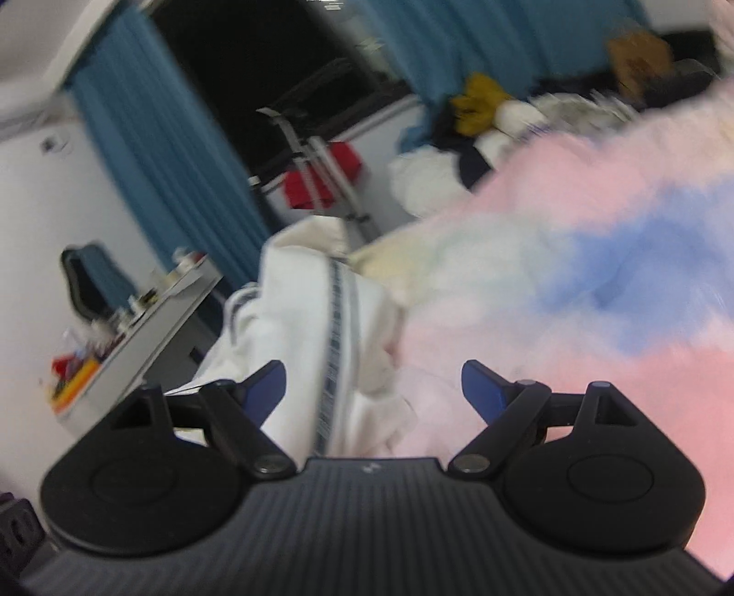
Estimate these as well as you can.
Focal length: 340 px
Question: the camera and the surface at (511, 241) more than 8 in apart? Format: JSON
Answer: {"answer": true}

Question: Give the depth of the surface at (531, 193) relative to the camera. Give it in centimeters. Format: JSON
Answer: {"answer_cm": 48.3}

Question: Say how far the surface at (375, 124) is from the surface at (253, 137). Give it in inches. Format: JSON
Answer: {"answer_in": 30.0}

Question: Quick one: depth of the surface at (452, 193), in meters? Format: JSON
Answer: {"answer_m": 1.099}

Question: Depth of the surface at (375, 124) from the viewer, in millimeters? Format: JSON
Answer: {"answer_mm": 1595}

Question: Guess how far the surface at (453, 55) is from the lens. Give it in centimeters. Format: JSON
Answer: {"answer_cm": 128.3}

